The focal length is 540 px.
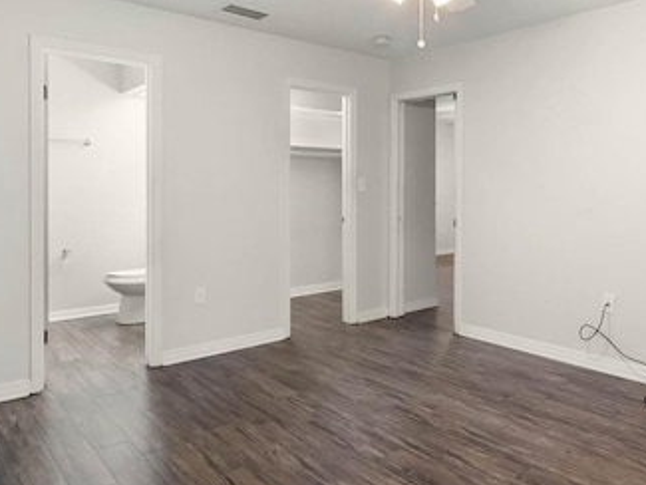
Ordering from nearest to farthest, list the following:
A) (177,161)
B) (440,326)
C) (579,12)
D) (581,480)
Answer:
(581,480)
(579,12)
(177,161)
(440,326)

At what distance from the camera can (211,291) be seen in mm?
4352

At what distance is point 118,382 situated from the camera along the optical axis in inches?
151

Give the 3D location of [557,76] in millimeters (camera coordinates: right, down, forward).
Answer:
(1730, -1225, 3648)

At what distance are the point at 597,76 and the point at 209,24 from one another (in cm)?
286

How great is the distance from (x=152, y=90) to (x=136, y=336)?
2119 mm

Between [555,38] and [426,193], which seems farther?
[426,193]

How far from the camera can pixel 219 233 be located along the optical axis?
4.35m

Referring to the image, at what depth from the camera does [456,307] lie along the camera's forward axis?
4.59m

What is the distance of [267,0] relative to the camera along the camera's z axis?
3568mm

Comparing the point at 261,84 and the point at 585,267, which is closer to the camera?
the point at 585,267

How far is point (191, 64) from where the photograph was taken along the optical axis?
13.5 feet

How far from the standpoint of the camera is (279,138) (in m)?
4.52

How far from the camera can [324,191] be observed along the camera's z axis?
21.9ft

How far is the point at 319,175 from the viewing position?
663 cm

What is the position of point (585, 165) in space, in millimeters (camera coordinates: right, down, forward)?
(1868, -543, 3535)

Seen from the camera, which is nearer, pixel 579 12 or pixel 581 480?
pixel 581 480

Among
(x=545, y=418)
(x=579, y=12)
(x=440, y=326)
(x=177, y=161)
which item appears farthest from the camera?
(x=440, y=326)

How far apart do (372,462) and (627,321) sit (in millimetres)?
2013

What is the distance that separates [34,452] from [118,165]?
3413 mm

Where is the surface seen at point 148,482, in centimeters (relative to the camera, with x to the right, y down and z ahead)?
(-71, 101, 256)

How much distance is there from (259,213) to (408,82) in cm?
184

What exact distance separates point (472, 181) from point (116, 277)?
3248mm
